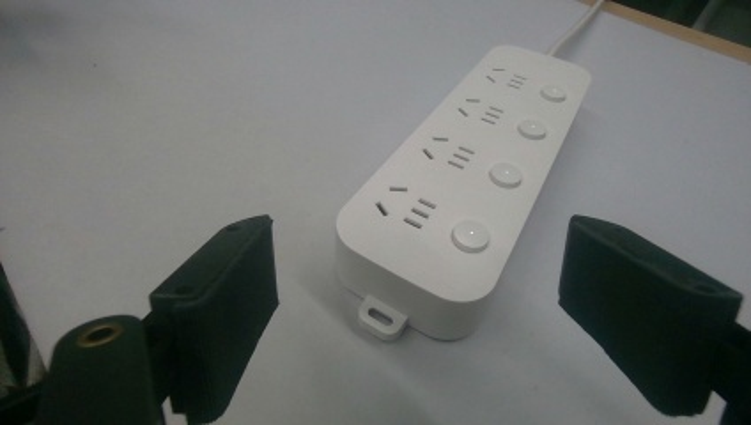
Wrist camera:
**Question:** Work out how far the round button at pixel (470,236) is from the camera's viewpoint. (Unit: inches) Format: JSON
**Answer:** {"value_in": 5.9}

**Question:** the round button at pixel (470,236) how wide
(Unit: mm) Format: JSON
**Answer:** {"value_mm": 15}

